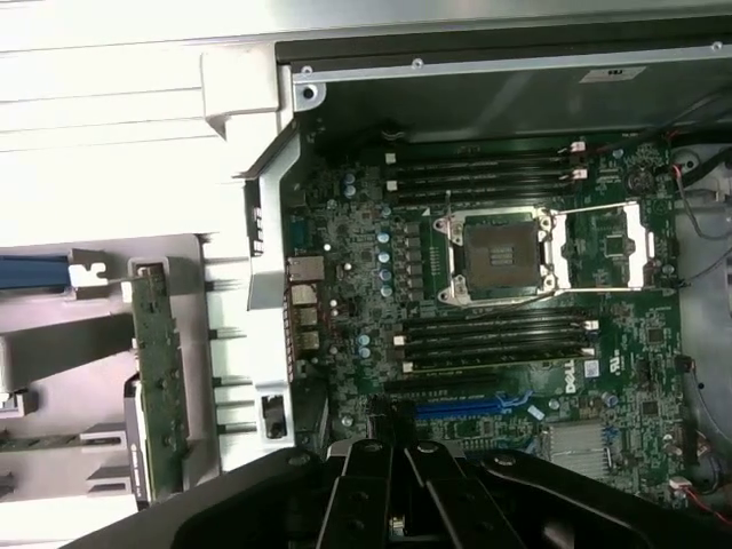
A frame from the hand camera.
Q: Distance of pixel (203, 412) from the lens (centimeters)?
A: approximately 36.8 centimeters
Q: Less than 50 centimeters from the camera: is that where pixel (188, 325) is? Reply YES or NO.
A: YES
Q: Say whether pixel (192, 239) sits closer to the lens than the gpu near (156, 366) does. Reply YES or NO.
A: NO
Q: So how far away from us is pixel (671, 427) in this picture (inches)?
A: approximately 14.2 inches
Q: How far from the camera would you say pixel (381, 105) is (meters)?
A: approximately 0.265 meters
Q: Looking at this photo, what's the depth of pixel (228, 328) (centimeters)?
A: approximately 37.1 centimeters
